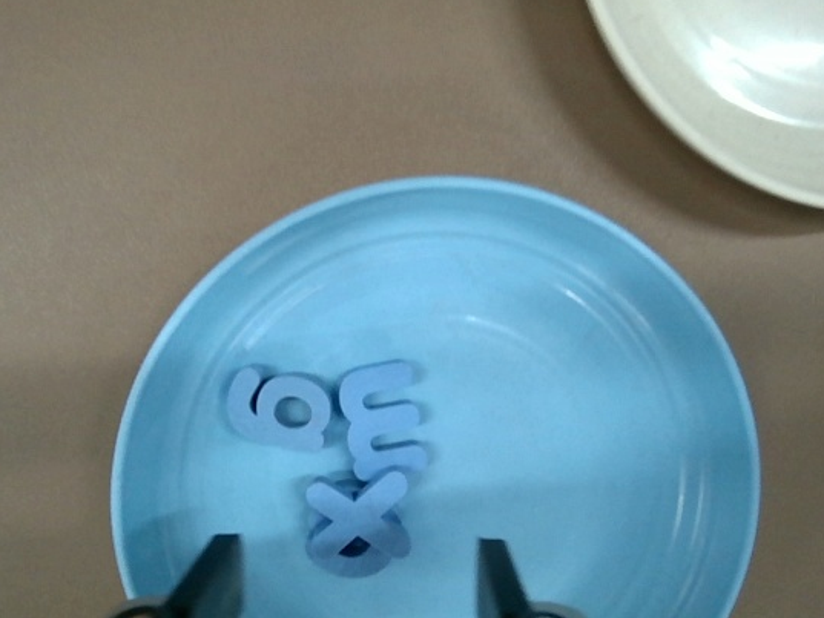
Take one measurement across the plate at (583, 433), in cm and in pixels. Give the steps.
True span ≈ 18.9 cm
Edge pixels: (114, 531), (732, 361)
Span in the image = sqrt((732 - 114)^2 + (531 - 361)^2) = 641 px
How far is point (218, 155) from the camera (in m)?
0.186
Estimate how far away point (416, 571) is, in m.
0.204
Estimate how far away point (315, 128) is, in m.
0.186
